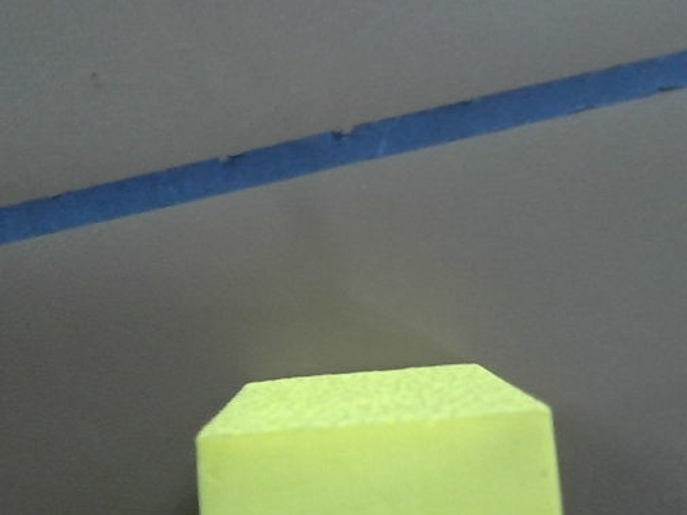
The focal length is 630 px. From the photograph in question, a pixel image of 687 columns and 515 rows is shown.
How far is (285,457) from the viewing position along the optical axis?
0.340 ft

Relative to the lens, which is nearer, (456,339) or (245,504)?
(245,504)

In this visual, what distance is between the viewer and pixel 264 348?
0.545 feet

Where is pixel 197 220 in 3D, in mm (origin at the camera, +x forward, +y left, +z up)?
(167, 38, 10)

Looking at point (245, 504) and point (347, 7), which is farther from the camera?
point (347, 7)

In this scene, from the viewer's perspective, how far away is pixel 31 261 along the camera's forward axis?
0.546 feet

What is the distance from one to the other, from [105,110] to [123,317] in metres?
0.055

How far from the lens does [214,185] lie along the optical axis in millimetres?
167

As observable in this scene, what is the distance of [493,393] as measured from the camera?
122 millimetres

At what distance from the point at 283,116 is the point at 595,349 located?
102mm

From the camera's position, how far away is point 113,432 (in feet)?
0.544

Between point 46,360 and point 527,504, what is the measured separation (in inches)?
4.92

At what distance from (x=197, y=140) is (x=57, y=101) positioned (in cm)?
3.9

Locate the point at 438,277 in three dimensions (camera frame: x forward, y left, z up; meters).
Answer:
(0.167, -0.025, -0.005)

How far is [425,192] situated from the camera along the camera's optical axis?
0.549 feet

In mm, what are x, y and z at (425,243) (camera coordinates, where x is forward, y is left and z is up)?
(167, -21, 4)

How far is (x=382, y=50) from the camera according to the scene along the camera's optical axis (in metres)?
0.168

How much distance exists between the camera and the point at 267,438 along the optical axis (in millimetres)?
104

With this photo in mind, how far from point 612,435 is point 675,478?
0.064ft

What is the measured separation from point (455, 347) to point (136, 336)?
0.083 m
